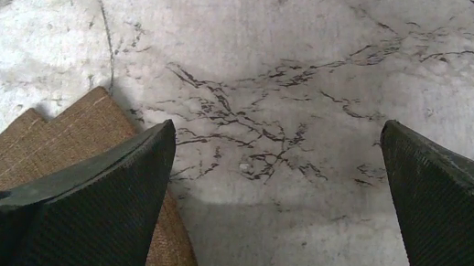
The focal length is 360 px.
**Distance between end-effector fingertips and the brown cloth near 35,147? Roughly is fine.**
approx. 12 centimeters

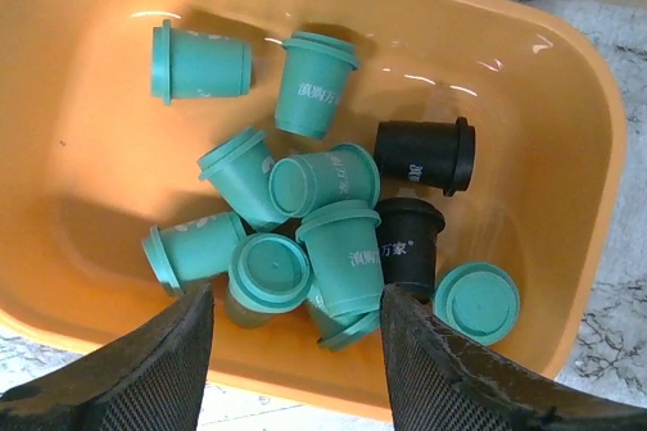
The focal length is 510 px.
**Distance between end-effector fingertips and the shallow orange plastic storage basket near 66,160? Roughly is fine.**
approx. 15 centimeters

